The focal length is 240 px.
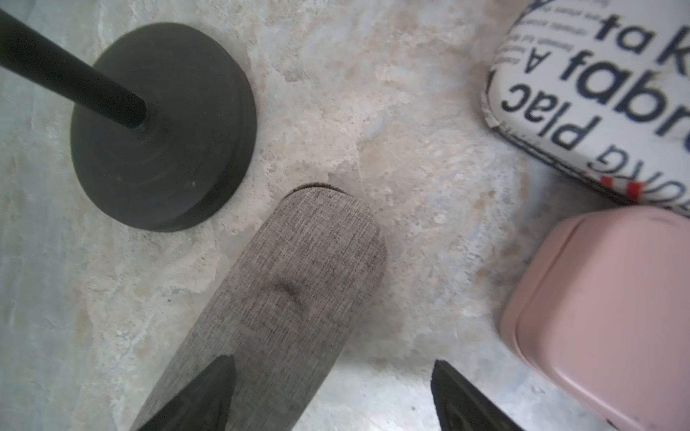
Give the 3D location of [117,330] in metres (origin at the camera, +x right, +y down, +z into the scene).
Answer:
(-0.132, 0.059, 0.146)

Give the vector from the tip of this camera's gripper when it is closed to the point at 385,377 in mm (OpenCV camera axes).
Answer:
(25, 19, 23)

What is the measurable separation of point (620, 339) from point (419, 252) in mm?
70

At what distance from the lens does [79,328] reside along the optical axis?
150 mm

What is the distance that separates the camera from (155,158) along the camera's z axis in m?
0.13

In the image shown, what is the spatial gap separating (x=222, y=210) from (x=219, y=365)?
0.08 metres

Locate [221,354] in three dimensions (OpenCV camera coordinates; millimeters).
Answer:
(-44, 47, 94)

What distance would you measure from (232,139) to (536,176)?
5.91 inches

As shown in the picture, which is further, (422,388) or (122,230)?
(122,230)

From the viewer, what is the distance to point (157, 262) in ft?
0.47

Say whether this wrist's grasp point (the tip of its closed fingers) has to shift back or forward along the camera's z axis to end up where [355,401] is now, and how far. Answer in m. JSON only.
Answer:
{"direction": "forward", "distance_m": 0.025}

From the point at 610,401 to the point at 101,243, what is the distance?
0.25 meters

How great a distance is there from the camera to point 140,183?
0.424 ft

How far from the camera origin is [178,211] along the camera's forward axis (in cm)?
12.8

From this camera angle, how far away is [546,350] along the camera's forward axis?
8.5 centimetres

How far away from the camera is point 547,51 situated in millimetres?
89

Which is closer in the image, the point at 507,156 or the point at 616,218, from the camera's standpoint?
the point at 616,218

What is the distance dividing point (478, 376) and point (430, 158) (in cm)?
9.9

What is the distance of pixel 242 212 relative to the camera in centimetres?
13.6

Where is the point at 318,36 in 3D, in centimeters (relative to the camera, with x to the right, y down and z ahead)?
(-1.0, -9.9, 13.5)

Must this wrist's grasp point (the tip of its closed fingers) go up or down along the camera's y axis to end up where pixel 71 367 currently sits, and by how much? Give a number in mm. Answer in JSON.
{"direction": "down", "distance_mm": 32}

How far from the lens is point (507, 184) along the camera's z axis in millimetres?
115

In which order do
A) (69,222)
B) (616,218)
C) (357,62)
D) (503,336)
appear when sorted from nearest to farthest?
(616,218), (503,336), (357,62), (69,222)

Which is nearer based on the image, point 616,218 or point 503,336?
point 616,218

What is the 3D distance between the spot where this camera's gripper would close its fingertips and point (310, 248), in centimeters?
4.3

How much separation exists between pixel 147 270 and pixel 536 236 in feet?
0.69

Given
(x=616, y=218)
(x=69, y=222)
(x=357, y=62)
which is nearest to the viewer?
(x=616, y=218)
